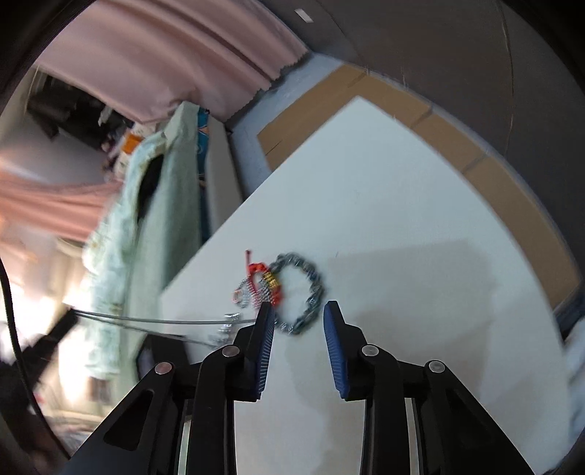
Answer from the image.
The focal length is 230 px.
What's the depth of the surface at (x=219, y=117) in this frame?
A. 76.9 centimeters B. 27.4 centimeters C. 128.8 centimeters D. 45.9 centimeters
C
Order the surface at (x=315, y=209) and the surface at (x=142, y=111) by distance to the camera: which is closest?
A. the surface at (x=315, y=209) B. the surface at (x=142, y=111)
A
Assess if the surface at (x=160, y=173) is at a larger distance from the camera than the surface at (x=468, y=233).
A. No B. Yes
B
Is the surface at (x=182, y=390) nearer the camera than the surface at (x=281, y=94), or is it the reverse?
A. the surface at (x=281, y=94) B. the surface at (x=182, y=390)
B
